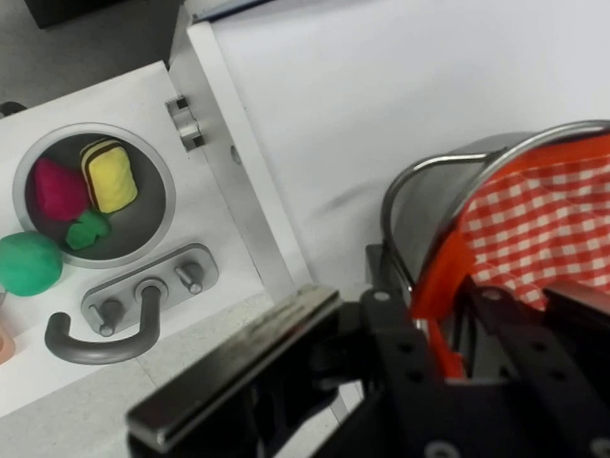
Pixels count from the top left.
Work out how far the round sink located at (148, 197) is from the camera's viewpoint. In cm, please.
57.6 cm

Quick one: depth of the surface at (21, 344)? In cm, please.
55.4 cm

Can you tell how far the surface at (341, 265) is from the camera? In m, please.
0.205 m

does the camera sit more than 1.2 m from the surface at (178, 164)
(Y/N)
N

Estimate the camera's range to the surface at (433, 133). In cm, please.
20.3 cm

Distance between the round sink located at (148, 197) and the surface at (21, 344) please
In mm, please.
218 mm

